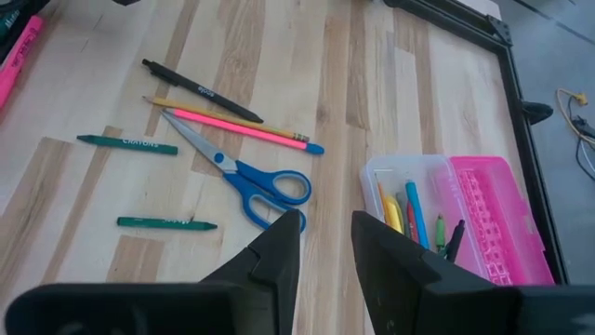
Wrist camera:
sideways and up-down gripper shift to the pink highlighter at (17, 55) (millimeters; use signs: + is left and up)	[277, 56]
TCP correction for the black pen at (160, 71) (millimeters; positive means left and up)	[162, 40]
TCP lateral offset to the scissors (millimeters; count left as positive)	59
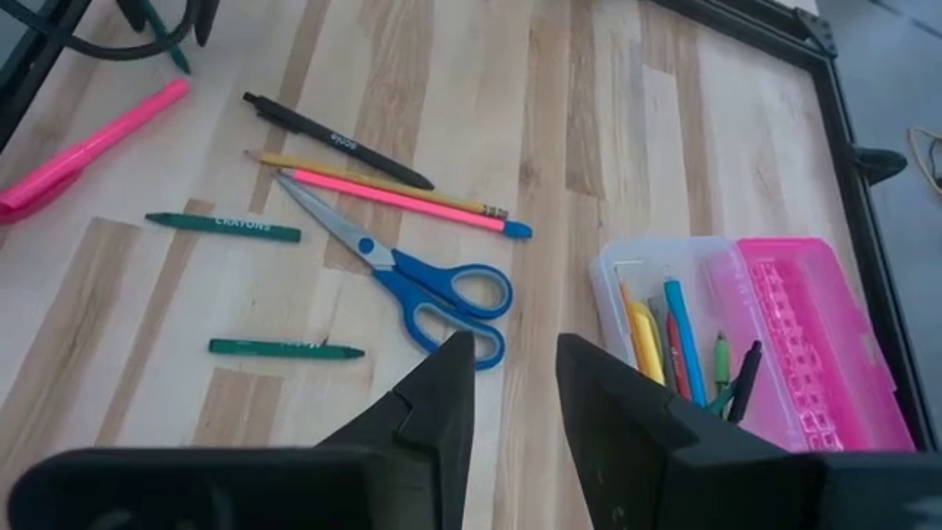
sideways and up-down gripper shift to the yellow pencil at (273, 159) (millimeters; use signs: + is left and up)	[145, 10]
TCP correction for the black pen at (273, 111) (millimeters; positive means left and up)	[149, 41]
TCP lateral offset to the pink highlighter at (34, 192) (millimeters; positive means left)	253
